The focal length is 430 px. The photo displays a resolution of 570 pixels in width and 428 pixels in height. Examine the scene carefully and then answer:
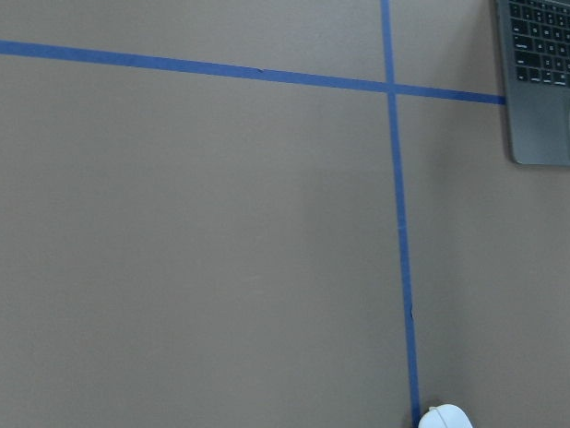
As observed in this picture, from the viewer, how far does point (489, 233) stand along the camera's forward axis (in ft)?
1.47

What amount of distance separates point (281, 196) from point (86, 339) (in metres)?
0.18

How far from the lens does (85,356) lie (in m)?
0.30

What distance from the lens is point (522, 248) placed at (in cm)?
46.3

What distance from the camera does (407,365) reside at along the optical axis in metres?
0.40

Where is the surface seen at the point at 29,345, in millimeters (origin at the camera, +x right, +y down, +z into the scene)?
(-175, 90, 292)

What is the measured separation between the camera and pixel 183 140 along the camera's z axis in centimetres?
34.2

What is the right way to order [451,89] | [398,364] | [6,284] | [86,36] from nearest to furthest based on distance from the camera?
[6,284] < [86,36] < [398,364] < [451,89]

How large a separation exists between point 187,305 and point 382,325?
0.18m

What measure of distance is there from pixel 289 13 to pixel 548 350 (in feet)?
1.45

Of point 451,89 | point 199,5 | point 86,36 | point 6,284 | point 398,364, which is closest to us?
point 6,284

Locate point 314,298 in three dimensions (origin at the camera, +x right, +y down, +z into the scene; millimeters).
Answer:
(25, 73, 371)

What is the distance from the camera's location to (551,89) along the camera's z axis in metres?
0.49

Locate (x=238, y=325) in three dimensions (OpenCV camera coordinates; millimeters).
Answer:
(-38, 90, 345)

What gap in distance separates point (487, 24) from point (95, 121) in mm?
422

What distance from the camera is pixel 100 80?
1.063 ft

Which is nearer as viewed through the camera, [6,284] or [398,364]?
[6,284]

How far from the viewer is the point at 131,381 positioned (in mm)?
313

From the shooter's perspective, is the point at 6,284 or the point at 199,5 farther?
the point at 199,5

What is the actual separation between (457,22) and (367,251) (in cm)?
27.1

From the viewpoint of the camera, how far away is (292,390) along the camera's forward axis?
0.36 m

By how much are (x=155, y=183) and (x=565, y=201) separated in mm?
456
